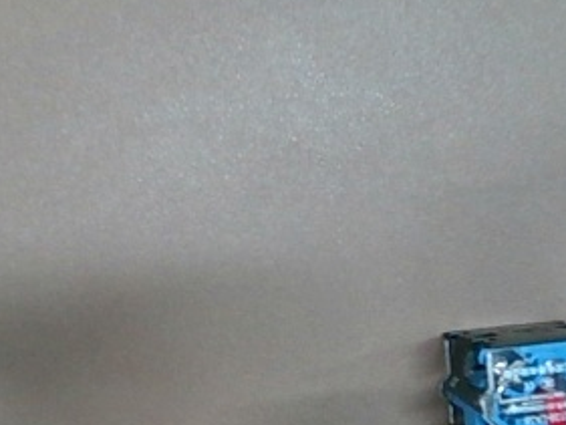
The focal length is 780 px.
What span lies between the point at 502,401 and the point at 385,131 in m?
0.071

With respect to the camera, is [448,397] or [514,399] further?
[448,397]

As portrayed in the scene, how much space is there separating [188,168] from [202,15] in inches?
1.43

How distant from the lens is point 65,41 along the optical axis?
7.34 inches

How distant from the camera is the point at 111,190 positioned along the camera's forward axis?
0.188 metres

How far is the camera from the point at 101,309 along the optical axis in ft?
0.613

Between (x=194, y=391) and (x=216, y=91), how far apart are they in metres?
0.074

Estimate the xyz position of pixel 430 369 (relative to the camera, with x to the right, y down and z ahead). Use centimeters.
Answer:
(3.7, 4.0, 20.0)

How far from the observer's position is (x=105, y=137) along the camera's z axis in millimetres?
188

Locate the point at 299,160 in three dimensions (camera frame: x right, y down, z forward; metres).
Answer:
(0.004, -0.012, 0.195)

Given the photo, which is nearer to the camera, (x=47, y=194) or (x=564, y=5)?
(x=47, y=194)

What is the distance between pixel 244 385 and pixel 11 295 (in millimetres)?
62

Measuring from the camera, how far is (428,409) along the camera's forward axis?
20.0 cm

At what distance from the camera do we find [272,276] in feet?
0.636

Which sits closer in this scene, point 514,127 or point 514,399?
point 514,399

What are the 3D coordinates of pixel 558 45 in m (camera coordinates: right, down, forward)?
(0.068, -0.041, 0.206)

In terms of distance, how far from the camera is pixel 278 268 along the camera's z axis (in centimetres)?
19.4

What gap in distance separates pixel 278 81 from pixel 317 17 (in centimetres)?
1.8

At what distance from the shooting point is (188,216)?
0.191 meters

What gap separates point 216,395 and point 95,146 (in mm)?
68

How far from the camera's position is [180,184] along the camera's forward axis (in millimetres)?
190
